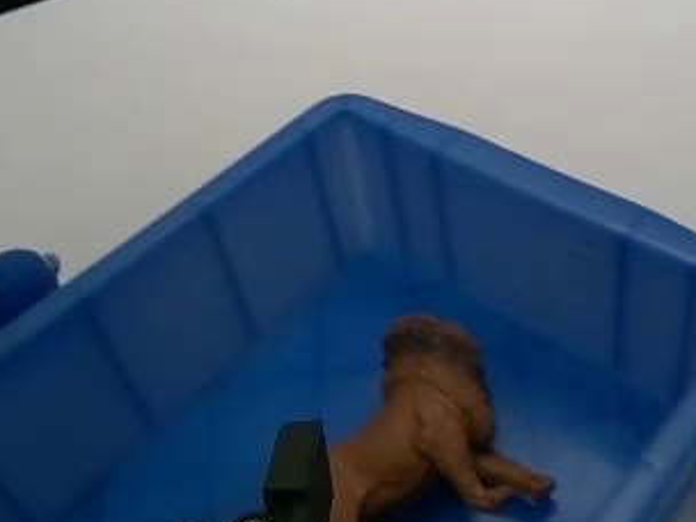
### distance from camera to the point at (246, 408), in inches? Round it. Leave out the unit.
13

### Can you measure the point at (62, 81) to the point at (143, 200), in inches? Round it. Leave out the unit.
5

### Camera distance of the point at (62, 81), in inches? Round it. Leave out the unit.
20

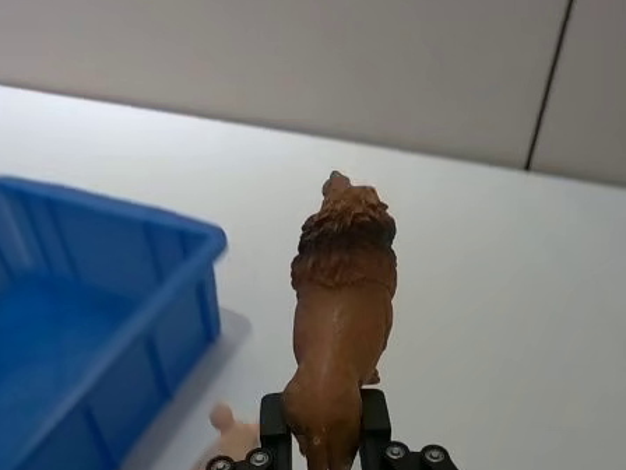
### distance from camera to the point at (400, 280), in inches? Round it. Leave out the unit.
15

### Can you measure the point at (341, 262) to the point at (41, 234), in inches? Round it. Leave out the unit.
11

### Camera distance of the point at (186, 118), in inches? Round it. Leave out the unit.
24

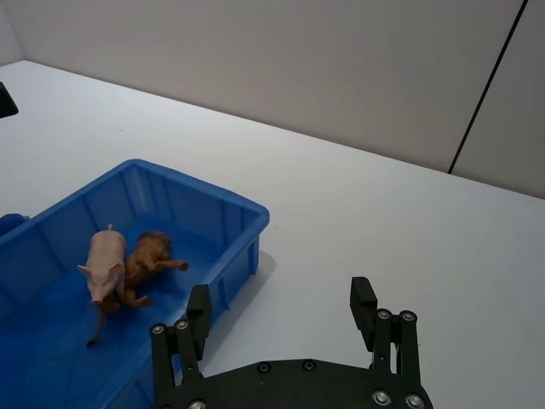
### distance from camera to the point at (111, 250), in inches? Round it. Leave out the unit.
11

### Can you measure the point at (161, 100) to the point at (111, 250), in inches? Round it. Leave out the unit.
18

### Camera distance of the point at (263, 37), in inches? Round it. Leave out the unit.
20

